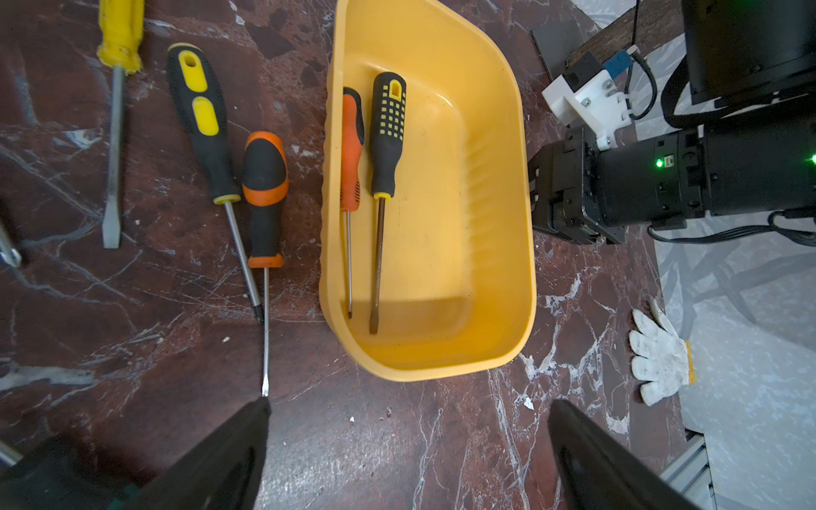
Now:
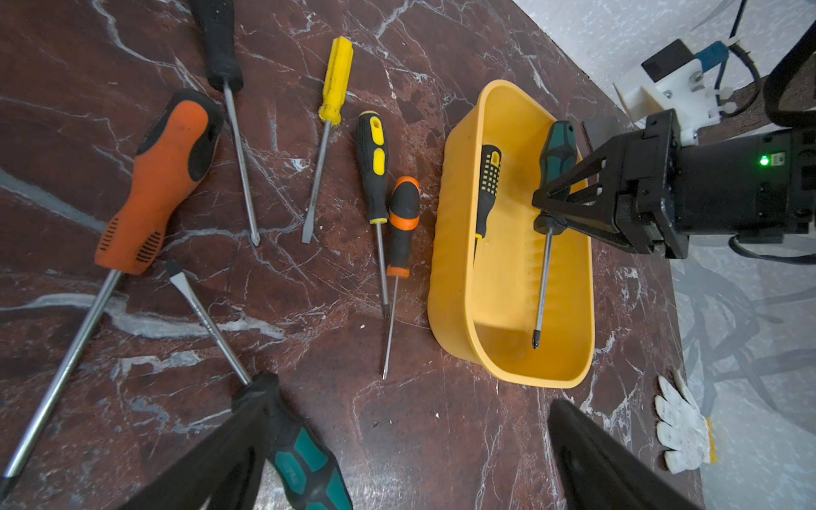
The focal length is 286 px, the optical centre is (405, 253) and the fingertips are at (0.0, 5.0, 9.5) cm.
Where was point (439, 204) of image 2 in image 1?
[324, 162]
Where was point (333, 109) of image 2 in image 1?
[117, 48]
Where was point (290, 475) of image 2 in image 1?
out of view
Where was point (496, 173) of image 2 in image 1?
[398, 109]
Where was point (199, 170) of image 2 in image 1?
out of view
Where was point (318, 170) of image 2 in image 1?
[114, 141]
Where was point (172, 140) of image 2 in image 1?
out of view
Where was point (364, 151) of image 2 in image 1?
[179, 105]
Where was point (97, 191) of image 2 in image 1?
out of view
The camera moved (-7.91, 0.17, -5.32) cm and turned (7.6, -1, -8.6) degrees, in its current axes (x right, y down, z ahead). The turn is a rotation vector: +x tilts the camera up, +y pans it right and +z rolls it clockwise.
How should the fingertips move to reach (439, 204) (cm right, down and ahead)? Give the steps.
Same point in image 1: (324, 162)
Lens distortion: small
Without the rotation = (324, 162) rotated by (-7.6, 1, 8.6) degrees = (343, 192)
Disparity in x = 343 − 439 = -96 px
Pixels from centre = 343 − 405 = -62 px
Depth = (focal length × move right − pixels from centre × move ahead) / disparity = (286 × (-7.91) − (-62) × (-5.32)) / (-96) = (-2262.26 − 329.84) / (-96) = -2592.1 / (-96) = 27.0 cm
Right of the camera ≈ 3.2 cm
Down from the camera ≈ -4.3 cm
Offset = (right, down, depth) − fingertips = (3.2, -4.3, 27.0) − (0.0, 5.0, 9.5) = (3.2, -9.3, 17.5) cm
Between the fingers? no
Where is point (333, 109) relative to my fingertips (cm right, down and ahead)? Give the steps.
Same point in image 1: (117, 48)
Lens distortion: small
Without the rotation = (117, 48) rotated by (-7.6, 1, 8.6) degrees = (179, 68)
Disparity in x = 179 − 333 = -154 px
Pixels from centre = 179 − 405 = -226 px
Depth = (focal length × move right − pixels from centre × move ahead) / disparity = (286 × (-7.91) − (-226) × (-5.32)) / (-154) = (-2262.26 − 1202.32) / (-154) = -3464.58 / (-154) = 22.5 cm
Right of the camera ≈ -5.6 cm
Down from the camera ≈ -10.6 cm
Offset = (right, down, depth) − fingertips = (-5.6, -10.6, 22.5) − (0.0, 5.0, 9.5) = (-5.6, -15.6, 13.0) cm
Between the fingers? no
